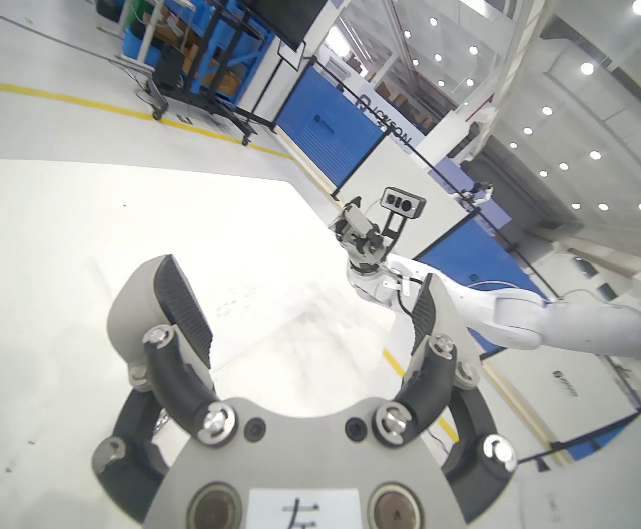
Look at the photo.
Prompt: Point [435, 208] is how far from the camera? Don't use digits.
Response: Two hundred eighty-six centimetres.

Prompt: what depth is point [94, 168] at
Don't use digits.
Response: Thirty-six centimetres.

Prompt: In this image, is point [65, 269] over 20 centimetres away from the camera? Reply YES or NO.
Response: YES.

